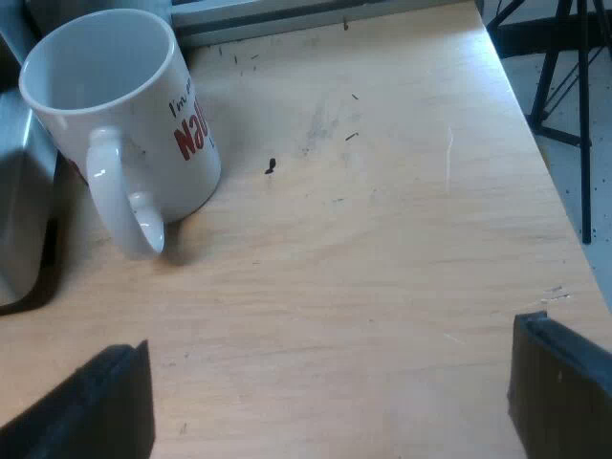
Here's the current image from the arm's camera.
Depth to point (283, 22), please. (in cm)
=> It's 43.2 cm away.
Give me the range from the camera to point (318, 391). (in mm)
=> About 279 mm.
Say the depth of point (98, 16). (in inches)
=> Looks like 12.5 in.
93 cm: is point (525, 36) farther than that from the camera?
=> Yep
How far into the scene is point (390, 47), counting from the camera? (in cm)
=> The camera is 41.6 cm from point (390, 47).
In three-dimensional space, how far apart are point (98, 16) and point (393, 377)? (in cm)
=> About 24.4 cm apart.
